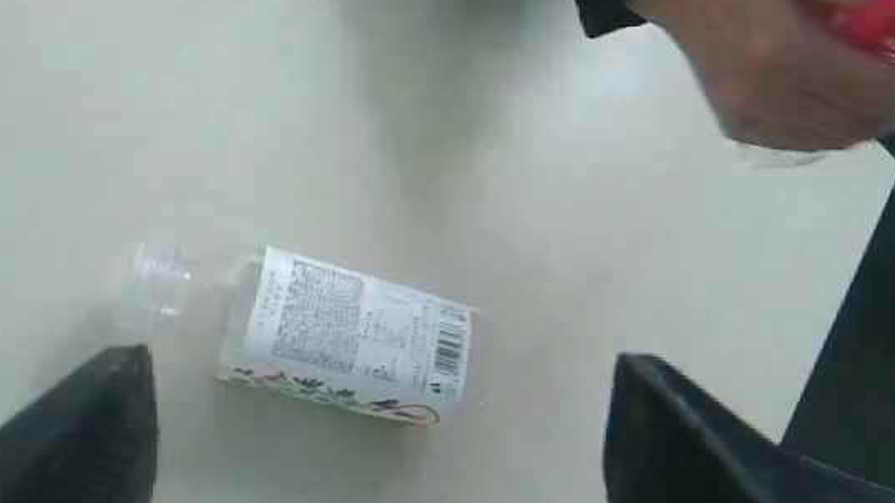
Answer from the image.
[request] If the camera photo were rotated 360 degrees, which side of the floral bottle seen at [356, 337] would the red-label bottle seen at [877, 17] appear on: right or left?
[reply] right
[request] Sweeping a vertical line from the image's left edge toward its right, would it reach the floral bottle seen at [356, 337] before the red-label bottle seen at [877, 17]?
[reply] yes
